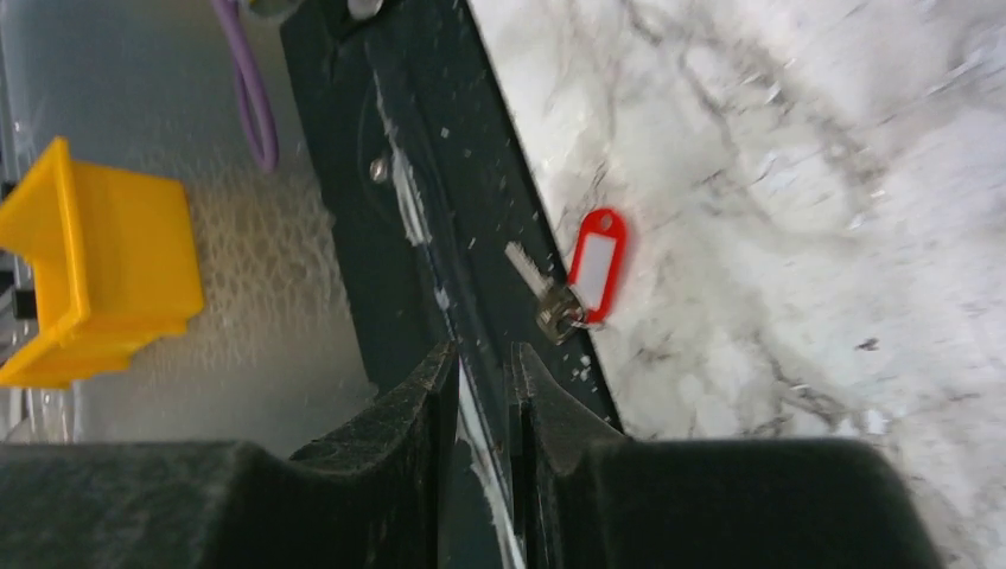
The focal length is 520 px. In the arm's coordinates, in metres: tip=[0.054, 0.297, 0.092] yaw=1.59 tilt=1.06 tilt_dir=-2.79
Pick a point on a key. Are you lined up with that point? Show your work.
Key: pixel (547, 299)
Going straight down, the gripper lands at: (586, 344)
Gap right in the image: about -0.016 m
Gap up in the image: about 0.020 m
Image right, in the arm's axes = (cos(yaw), sin(yaw)) = (cos(1.59), sin(1.59)) = (-0.019, 1.000)
Image up, in the arm's axes = (-sin(yaw), cos(yaw)) = (-1.000, -0.019)
Move = gap right * image right + gap up * image up = -0.016 * (-0.019, 1.000) + 0.020 * (-1.000, -0.019) = (-0.020, -0.016) m
Target = tip + move = (0.054, 0.297) + (-0.020, -0.016) = (0.034, 0.281) m
Length of the move = sqrt((-0.020)^2 + (-0.016)^2) = 0.026 m
Lined up (within 0.02 m)? 0.026 >= 0.02, so no
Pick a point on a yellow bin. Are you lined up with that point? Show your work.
Yellow bin: pixel (101, 262)
Going straight down, the gripper lands at: (586, 344)
Gap right in the image: about -0.283 m
Gap up in the image: about 0.050 m
Image right, in the arm's axes = (cos(yaw), sin(yaw)) = (cos(1.59), sin(1.59)) = (-0.019, 1.000)
Image up, in the arm's axes = (-sin(yaw), cos(yaw)) = (-1.000, -0.019)
Move = gap right * image right + gap up * image up = -0.283 * (-0.019, 1.000) + 0.050 * (-1.000, -0.019) = (-0.045, -0.284) m
Target = tip + move = (0.054, 0.297) + (-0.045, -0.284) = (0.009, 0.013) m
Length of the move = sqrt((-0.045)^2 + (-0.284)^2) = 0.288 m
Lined up (within 0.02 m)? 0.288 >= 0.02, so no
